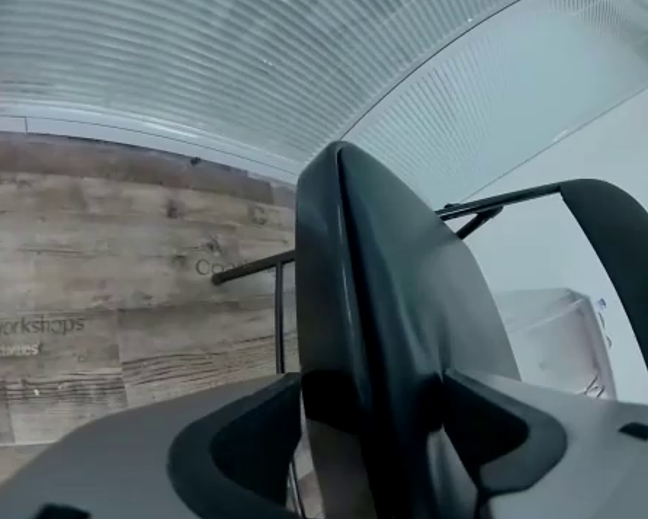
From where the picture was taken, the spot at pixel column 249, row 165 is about 733 mm away.
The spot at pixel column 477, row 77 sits 526 mm from the camera.
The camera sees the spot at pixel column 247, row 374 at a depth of 444 mm.
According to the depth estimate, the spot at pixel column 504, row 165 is 1065 mm from the camera.
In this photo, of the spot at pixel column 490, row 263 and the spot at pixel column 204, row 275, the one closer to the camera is the spot at pixel column 204, row 275.
